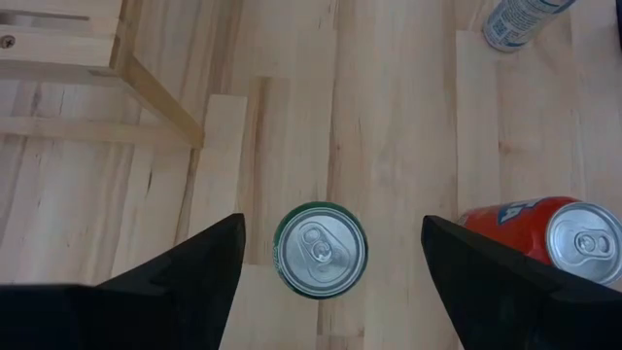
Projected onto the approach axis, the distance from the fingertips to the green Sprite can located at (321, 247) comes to 7 cm.
